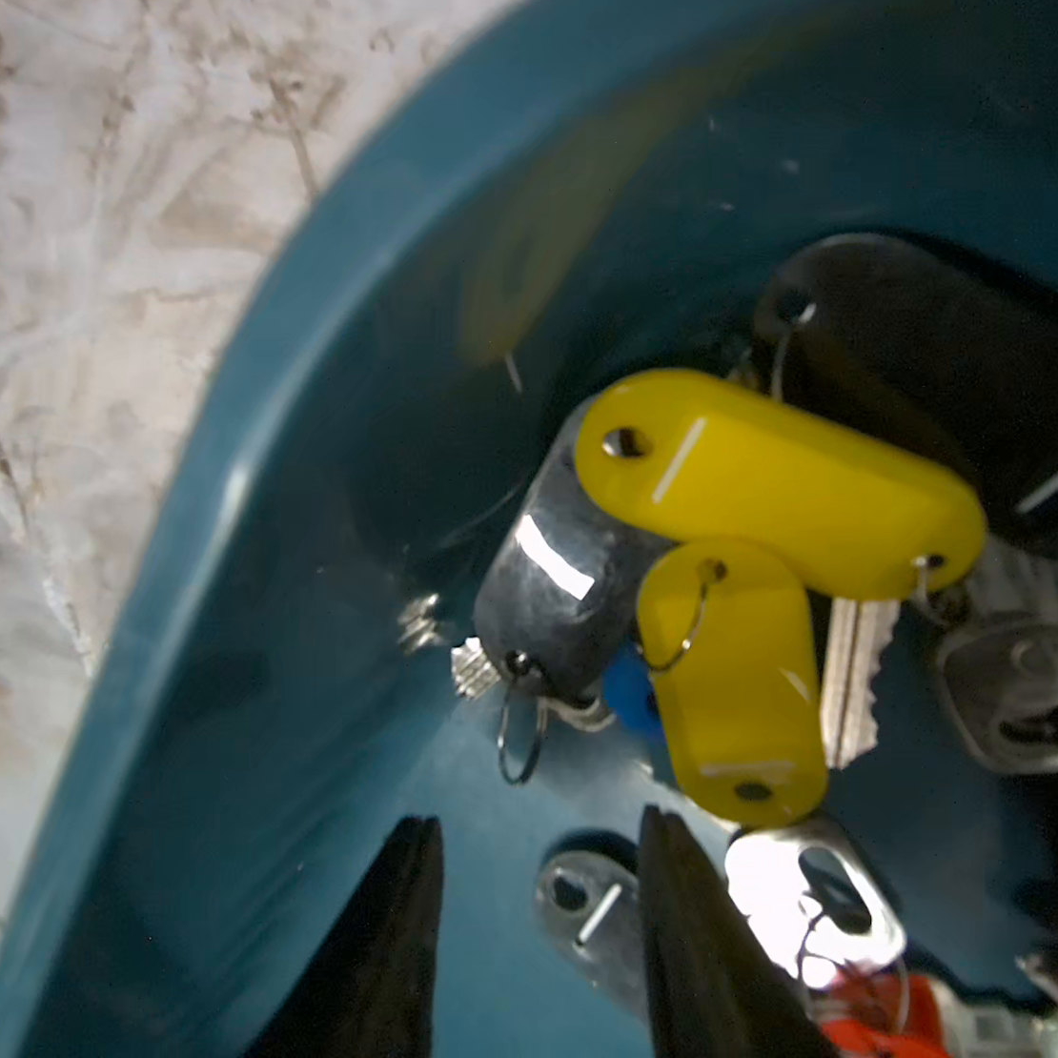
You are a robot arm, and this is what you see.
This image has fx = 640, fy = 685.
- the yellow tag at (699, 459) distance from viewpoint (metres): 0.074
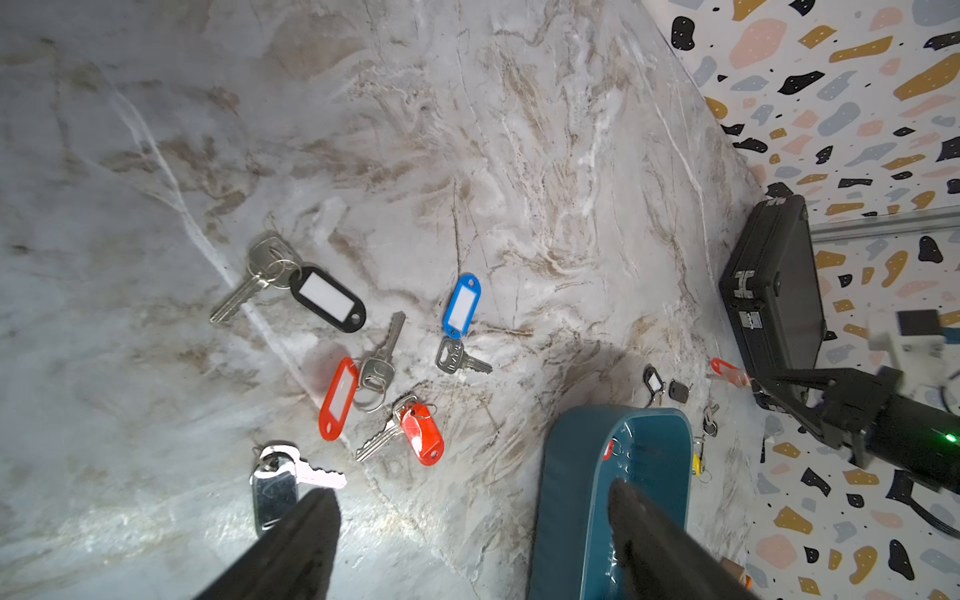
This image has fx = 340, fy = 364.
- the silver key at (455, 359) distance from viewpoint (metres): 0.256
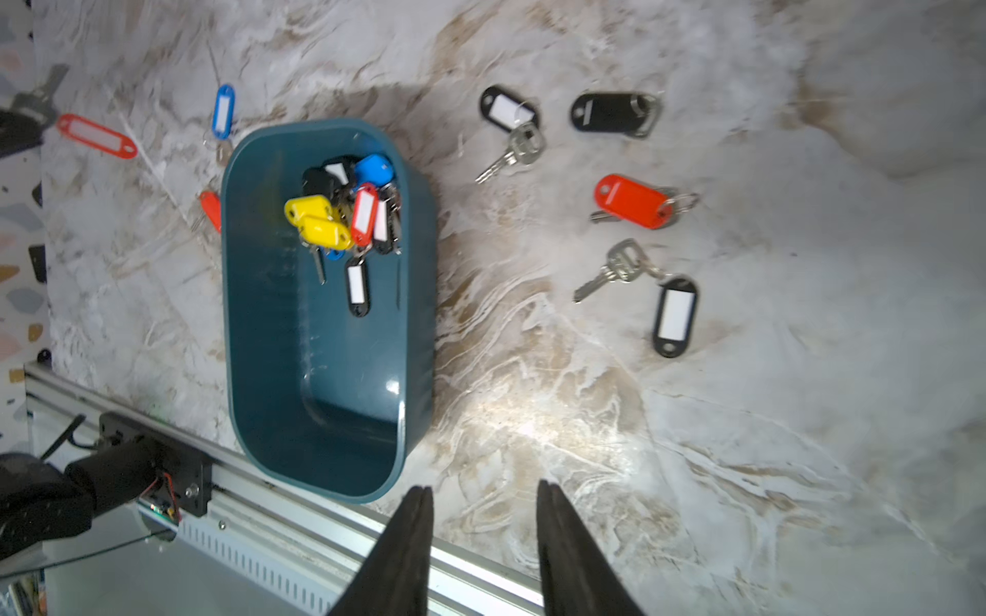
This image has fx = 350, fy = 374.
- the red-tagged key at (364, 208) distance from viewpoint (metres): 0.279
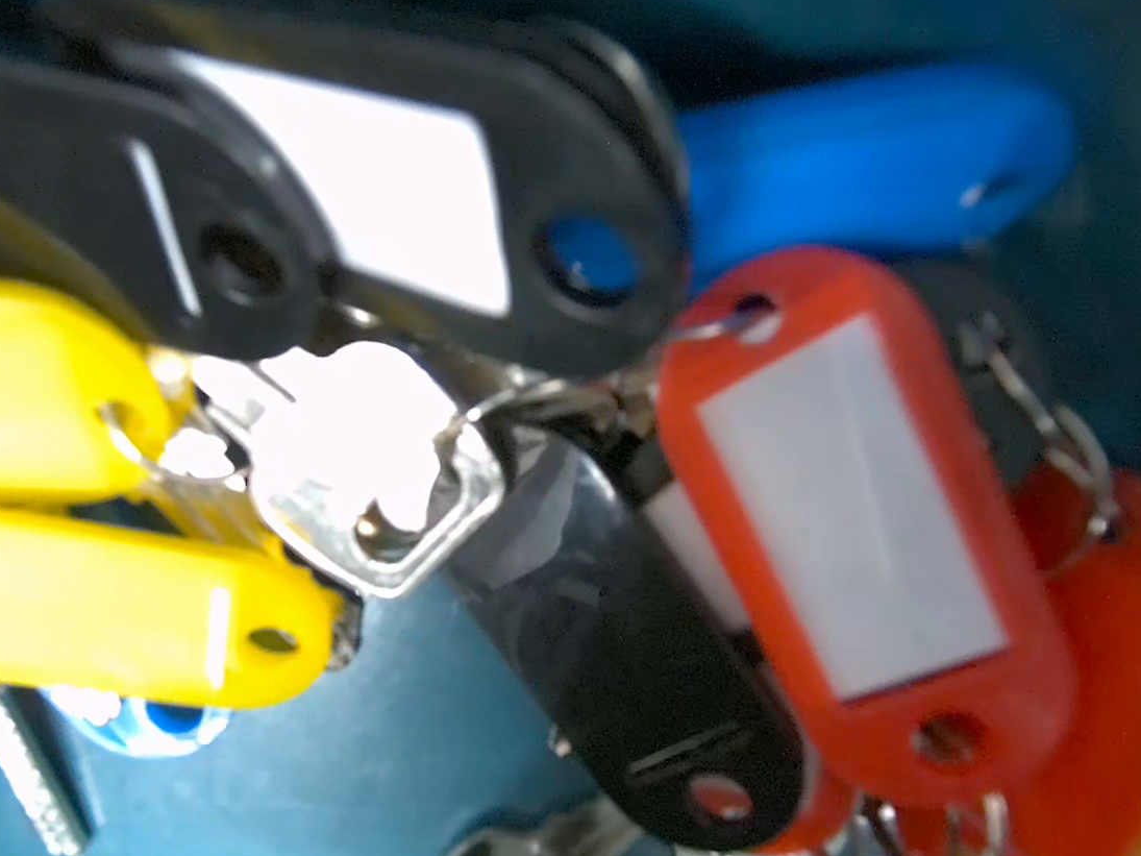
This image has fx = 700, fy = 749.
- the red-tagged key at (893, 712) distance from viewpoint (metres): 0.061
